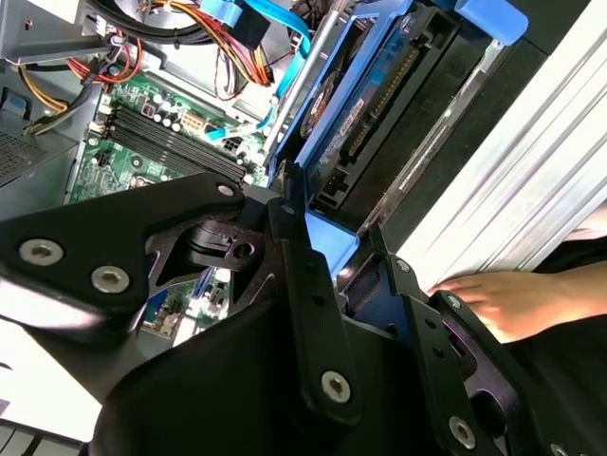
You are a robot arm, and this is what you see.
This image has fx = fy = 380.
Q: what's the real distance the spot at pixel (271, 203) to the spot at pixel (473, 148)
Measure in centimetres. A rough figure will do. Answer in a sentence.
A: The segment joining the spot at pixel (271, 203) and the spot at pixel (473, 148) has a length of 14 cm.
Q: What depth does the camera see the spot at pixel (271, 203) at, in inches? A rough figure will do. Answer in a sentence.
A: The range from the camera to the spot at pixel (271, 203) is 5 in.
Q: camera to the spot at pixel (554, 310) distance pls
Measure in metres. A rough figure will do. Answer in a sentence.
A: The spot at pixel (554, 310) lies at roughly 0.41 m from the camera.
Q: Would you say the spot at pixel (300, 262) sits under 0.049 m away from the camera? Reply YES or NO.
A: NO
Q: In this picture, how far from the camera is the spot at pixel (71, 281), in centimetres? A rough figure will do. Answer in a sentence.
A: In this image, the depth of the spot at pixel (71, 281) is roughly 6 cm.
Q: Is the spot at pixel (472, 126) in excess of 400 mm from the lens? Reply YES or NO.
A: NO
